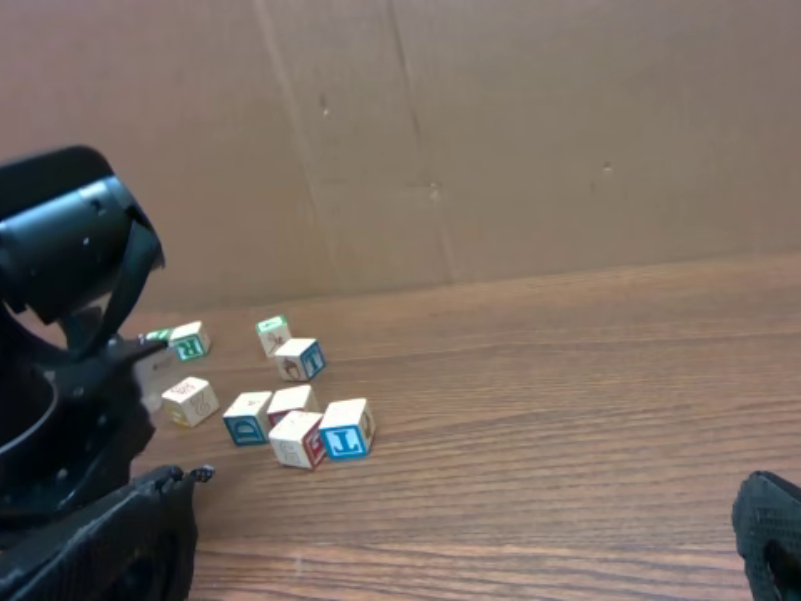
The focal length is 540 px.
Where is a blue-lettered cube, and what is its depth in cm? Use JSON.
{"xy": [346, 428], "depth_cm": 38.5}
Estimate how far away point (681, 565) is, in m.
0.274
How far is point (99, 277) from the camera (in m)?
0.245
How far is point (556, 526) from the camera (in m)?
0.309
